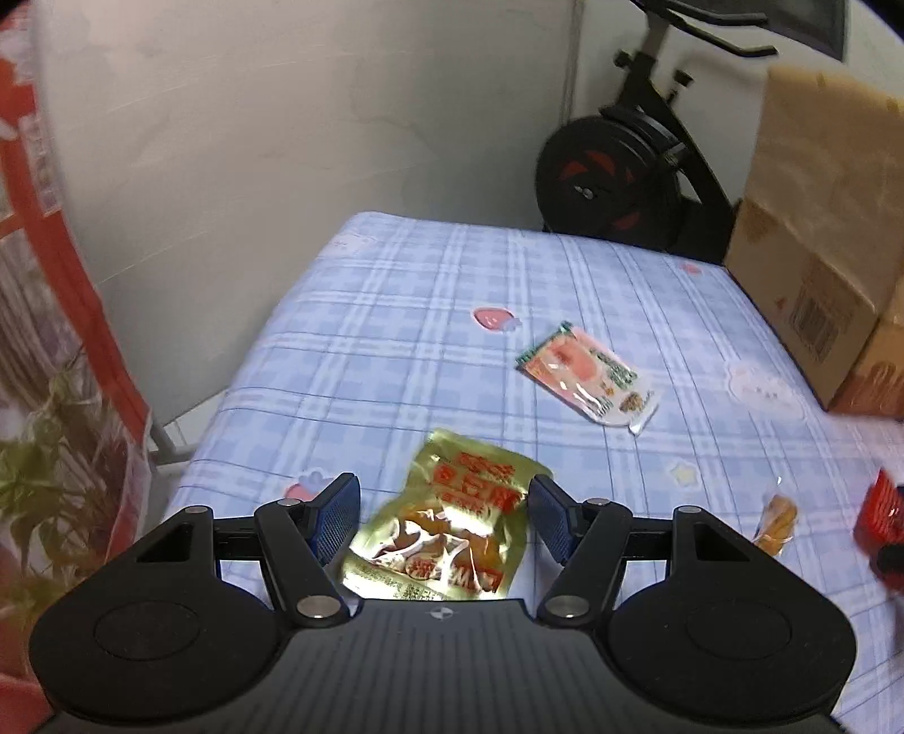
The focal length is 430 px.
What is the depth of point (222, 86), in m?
0.526
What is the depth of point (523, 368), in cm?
21.3
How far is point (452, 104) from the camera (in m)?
0.891
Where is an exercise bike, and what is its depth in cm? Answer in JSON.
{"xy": [607, 171], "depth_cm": 97.2}
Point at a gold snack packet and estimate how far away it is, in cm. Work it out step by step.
Location: (453, 536)
Opposite edges: (384, 505), (523, 554)
Apparent span = sqrt((523 - 384)**2 + (554 - 505)**2) = 147 px
Real span ~ 5.3 cm
Distance from the camera = focal length * real span / apparent span = 430 * 5.3 / 147 = 15.5 cm
